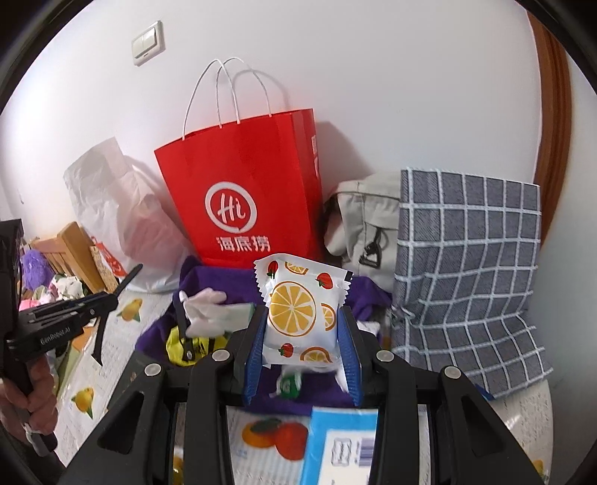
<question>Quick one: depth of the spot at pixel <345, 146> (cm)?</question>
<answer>36 cm</answer>
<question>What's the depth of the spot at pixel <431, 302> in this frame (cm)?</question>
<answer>27 cm</answer>
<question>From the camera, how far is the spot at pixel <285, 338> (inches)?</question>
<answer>4 in</answer>
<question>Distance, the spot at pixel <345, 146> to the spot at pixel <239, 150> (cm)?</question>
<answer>19 cm</answer>
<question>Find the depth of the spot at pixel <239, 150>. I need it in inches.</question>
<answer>10 in</answer>
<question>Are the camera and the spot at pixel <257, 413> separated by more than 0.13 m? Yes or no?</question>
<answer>yes</answer>
